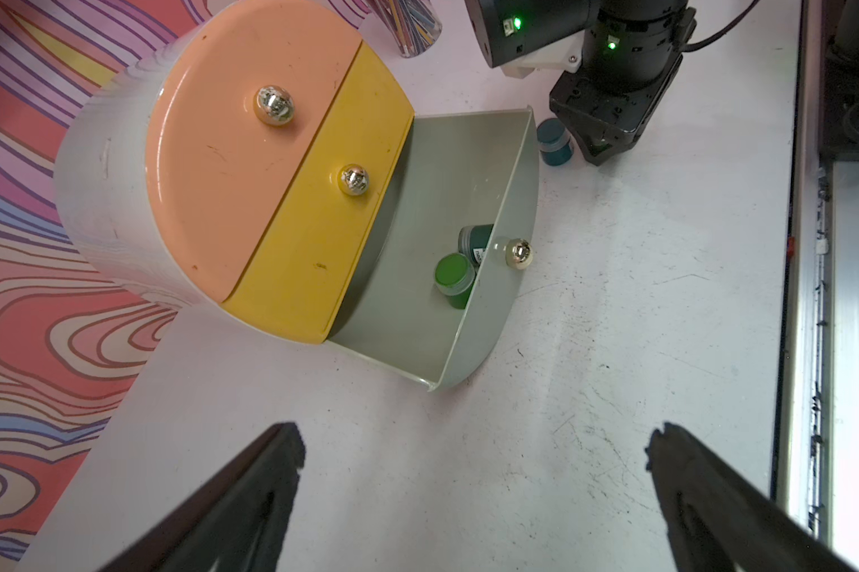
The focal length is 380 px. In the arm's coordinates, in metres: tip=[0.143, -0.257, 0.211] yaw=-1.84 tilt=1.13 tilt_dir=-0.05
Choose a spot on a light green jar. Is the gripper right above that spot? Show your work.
Light green jar: at (454, 275)
Spot straight below the gripper: (603, 486)
Offset right in the picture ≈ -0.083 m
Offset up in the picture ≈ 0.138 m
Picture right, in the arm's axes = (cos(yaw), sin(yaw)) = (cos(-1.84), sin(-1.84)) = (-0.266, -0.964)
Picture up, in the arm's axes = (-sin(yaw), cos(yaw)) = (0.964, -0.266)
Move = offset right × picture right + offset up × picture up = -0.083 × (-0.266, -0.964) + 0.138 × (0.964, -0.266) = (0.155, 0.043) m
Goal = tip + move = (0.143, -0.257) + (0.155, 0.043) = (0.298, -0.214) m
Length of the move = √(0.155² + 0.043²) = 0.161 m
Lined up (within 0.02 m)? 0.161 ≥ 0.02, so no
